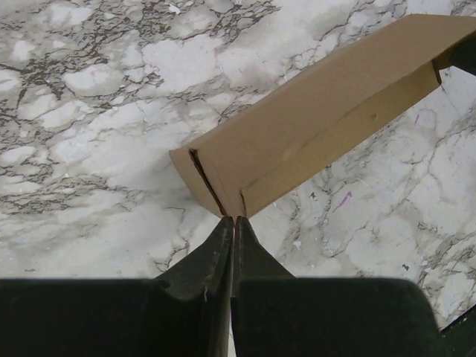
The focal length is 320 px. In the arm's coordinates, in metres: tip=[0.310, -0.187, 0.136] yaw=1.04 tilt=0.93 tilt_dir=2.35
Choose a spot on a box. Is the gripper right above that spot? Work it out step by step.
Box: at (244, 163)
Where the gripper would land: (192, 207)
Gap right in the picture: about 0.004 m
Gap up in the picture: about 0.028 m
Picture right, in the arm's axes = (cos(yaw), sin(yaw)) = (cos(1.04), sin(1.04)) = (0.506, 0.862)
Picture up, in the arm's axes = (-sin(yaw), cos(yaw)) = (-0.862, 0.506)
Move = gap right * picture right + gap up * picture up = 0.004 * (0.506, 0.862) + 0.028 * (-0.862, 0.506) = (-0.022, 0.018) m
Target = tip + move = (0.310, -0.187) + (-0.022, 0.018) = (0.288, -0.169) m
Distance to move = sqrt((-0.022)^2 + 0.018^2) = 0.028 m
Lined up (within 0.02 m)? 0.028 >= 0.02, so no
